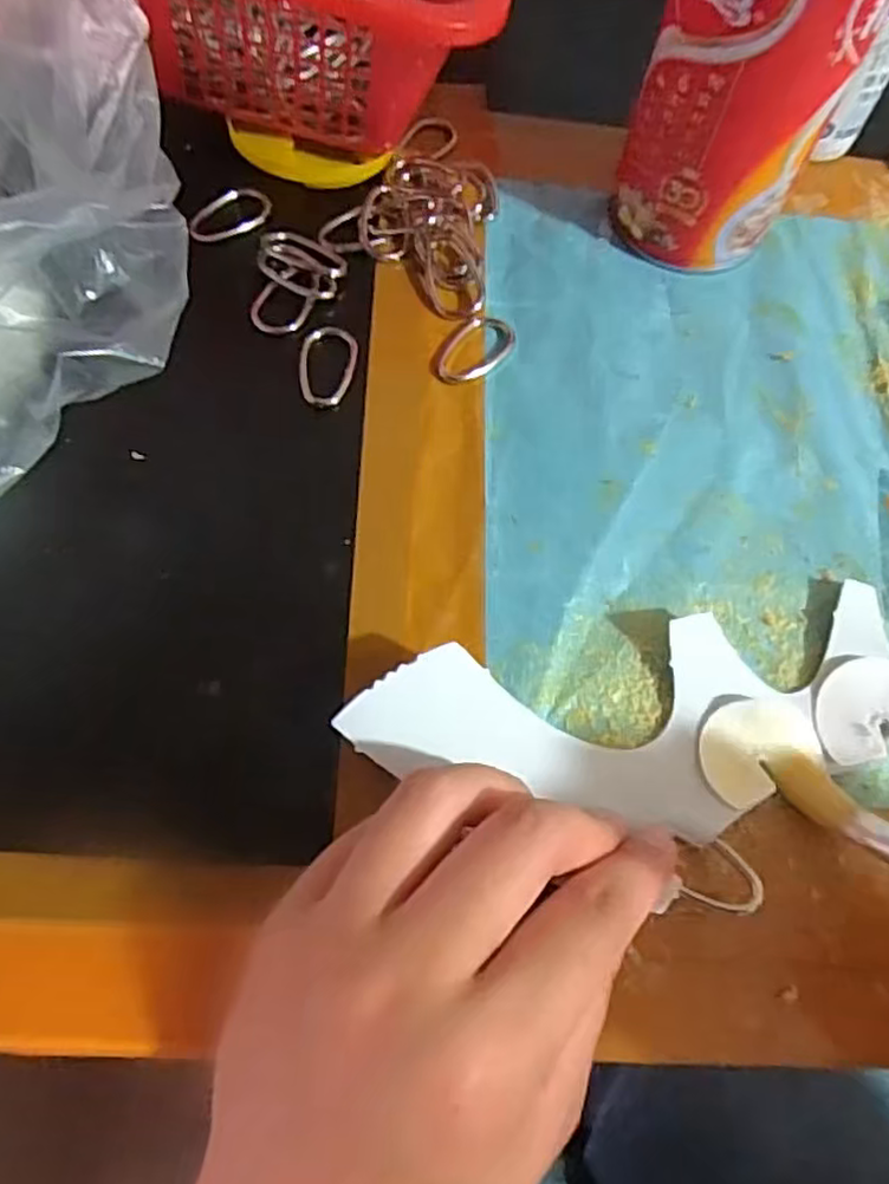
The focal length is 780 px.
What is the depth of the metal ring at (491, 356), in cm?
28.1
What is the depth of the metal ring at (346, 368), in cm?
27.5
